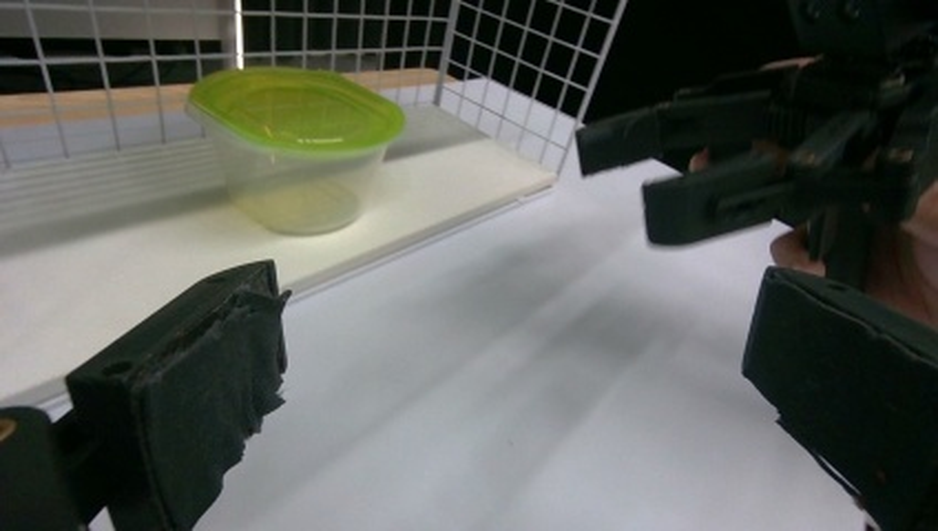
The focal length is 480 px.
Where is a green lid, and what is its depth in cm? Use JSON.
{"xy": [295, 109], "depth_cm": 27.1}
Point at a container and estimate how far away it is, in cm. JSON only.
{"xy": [315, 149], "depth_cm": 22.3}
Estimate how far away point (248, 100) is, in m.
0.26
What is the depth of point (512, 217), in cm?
37.4
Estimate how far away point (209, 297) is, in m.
0.07
